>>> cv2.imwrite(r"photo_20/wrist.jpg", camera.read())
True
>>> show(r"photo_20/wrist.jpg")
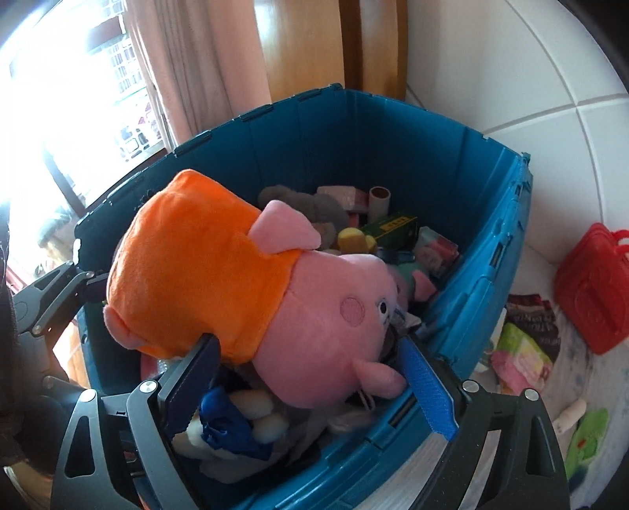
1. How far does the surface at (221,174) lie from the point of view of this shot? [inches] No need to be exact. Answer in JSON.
{"result_in": 13}
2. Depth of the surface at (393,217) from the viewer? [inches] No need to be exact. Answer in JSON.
{"result_in": 18}
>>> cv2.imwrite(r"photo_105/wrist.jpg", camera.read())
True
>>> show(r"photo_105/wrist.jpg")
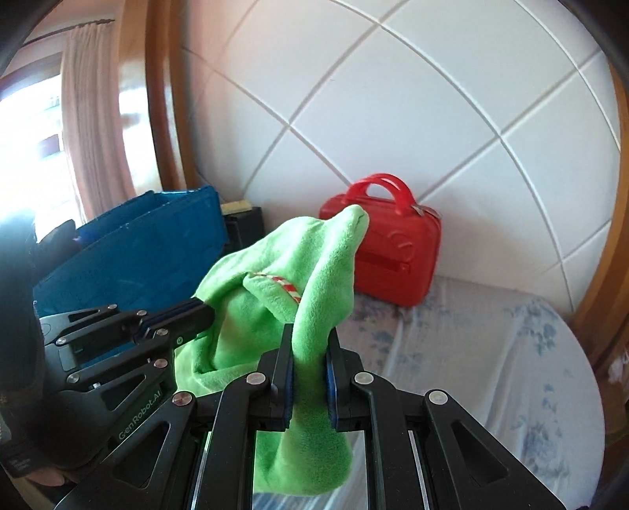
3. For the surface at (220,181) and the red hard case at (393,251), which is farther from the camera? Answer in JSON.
{"result": "surface at (220,181)"}
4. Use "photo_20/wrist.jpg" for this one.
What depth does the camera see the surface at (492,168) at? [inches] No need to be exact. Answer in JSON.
{"result_in": 11}
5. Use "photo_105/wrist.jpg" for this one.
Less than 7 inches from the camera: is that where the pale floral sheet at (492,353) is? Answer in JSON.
{"result": false}
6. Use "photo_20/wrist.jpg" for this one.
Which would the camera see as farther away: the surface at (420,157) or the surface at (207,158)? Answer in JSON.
{"result": "surface at (420,157)"}
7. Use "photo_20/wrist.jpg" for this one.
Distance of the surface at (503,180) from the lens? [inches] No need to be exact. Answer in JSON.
{"result_in": 11}
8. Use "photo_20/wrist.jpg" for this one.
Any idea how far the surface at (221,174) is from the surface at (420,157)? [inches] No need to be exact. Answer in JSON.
{"result_in": 14}
